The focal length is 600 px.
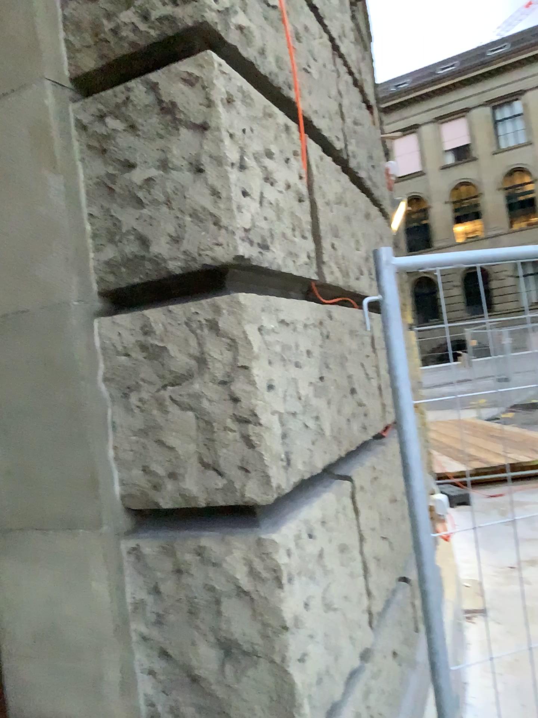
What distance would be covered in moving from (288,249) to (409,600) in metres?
1.44

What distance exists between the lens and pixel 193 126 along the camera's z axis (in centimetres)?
127

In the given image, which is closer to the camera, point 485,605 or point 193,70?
point 193,70

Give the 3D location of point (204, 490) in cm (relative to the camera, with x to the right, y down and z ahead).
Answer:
(-14, 30, 127)

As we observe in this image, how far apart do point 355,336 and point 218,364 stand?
88cm

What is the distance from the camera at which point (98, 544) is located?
52.3 inches

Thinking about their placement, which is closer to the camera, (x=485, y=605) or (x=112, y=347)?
(x=112, y=347)

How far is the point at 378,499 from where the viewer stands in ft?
6.58

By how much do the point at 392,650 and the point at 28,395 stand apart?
1.44 metres

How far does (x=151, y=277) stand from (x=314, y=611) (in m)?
0.84

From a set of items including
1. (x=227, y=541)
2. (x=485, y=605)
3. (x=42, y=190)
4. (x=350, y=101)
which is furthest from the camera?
(x=485, y=605)

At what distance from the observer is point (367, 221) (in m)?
2.56

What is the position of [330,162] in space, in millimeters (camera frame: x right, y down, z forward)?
(216, -646, 2041)

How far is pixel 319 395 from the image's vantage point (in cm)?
159

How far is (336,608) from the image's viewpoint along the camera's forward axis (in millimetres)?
1468

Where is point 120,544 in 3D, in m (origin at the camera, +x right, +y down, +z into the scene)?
(-0.34, 0.44, 1.37)

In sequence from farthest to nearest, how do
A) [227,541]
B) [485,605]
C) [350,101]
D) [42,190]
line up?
[485,605], [350,101], [42,190], [227,541]

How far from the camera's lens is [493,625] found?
3.58 meters

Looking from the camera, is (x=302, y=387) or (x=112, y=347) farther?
(x=302, y=387)

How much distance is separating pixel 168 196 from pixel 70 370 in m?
0.45

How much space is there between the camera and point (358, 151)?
8.30 ft

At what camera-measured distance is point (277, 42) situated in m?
1.66

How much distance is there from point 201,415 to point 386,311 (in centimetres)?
46
